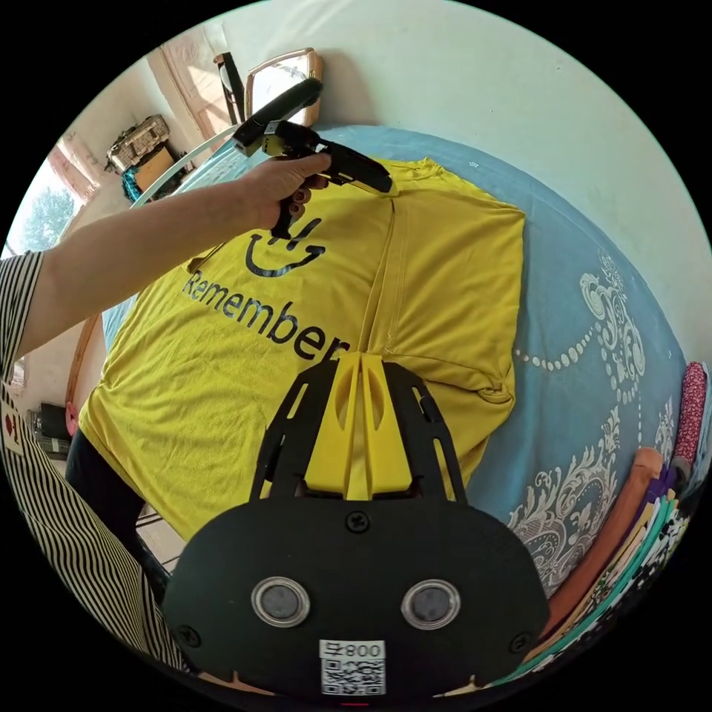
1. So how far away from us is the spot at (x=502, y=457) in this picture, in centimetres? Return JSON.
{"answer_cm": 19.4}
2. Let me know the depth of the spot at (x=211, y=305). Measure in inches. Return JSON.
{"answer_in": 11.5}
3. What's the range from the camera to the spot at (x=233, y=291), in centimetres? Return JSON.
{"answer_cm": 29.3}
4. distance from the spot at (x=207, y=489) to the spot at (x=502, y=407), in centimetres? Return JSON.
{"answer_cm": 39.9}
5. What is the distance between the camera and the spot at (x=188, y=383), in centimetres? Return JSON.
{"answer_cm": 26.0}
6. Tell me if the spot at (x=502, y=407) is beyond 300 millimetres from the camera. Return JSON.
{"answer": false}
